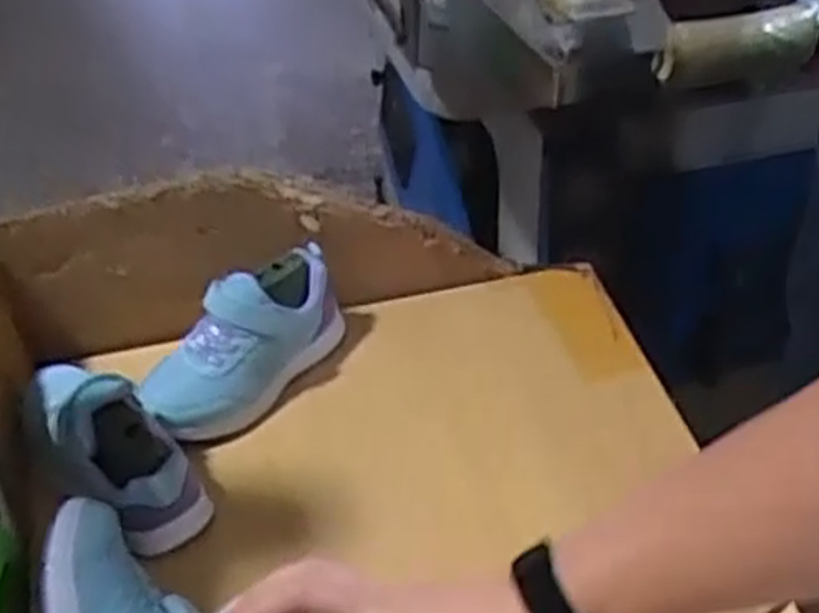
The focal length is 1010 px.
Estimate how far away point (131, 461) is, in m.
0.655
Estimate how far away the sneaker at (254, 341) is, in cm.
75.2
